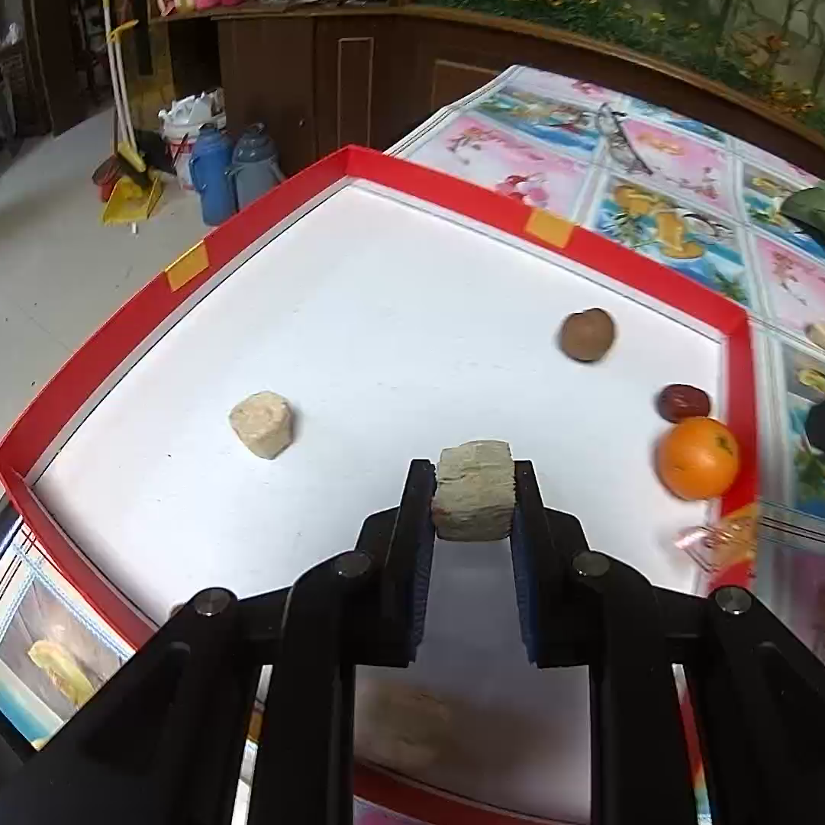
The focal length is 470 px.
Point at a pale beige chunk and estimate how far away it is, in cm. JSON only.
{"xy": [474, 498], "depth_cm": 9.8}
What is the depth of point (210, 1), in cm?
103.8
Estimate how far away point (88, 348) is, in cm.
13.7
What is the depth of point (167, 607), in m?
0.111
